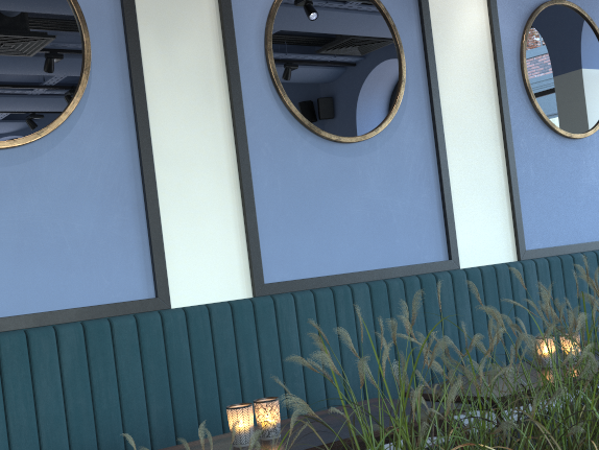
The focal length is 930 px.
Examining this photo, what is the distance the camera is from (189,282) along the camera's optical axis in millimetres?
4027

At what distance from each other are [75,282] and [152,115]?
0.79m

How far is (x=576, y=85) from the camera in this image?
5664mm

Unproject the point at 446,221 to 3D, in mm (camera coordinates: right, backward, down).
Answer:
(784, -4911, -17)

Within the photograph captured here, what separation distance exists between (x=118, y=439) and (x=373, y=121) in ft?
6.64

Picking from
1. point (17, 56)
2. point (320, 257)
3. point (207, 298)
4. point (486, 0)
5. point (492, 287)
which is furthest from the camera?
point (486, 0)

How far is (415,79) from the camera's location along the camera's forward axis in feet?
16.1

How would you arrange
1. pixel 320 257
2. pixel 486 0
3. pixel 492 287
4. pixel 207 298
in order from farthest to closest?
pixel 486 0 > pixel 492 287 > pixel 320 257 > pixel 207 298

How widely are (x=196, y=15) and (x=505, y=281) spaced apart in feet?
7.18

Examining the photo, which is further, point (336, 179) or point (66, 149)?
point (336, 179)

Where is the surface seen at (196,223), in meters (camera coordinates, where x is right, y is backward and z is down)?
(-0.45, -4.08, 0.00)

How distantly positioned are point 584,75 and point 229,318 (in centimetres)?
300

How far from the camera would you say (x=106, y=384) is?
12.1ft

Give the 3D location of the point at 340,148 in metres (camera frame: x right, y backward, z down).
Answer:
(0.20, -4.58, -0.37)

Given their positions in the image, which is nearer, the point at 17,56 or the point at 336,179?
the point at 17,56

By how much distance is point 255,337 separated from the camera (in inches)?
161

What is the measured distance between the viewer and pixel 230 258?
4.16 metres

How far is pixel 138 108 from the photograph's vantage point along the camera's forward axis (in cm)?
395

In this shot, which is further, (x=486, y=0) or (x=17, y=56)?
(x=486, y=0)

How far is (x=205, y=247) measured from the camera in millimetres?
4091

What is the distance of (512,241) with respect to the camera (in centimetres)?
521

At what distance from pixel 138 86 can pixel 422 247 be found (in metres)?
1.72

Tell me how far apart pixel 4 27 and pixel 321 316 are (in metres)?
1.83
